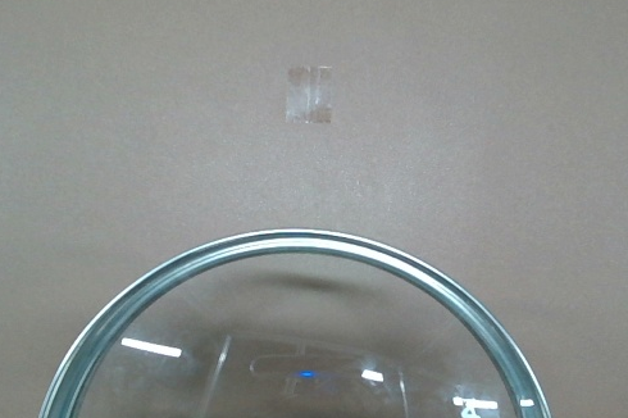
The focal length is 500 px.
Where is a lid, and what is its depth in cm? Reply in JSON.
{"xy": [287, 342], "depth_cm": 25.9}
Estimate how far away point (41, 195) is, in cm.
25.3
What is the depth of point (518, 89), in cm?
26.3
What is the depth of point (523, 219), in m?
0.26
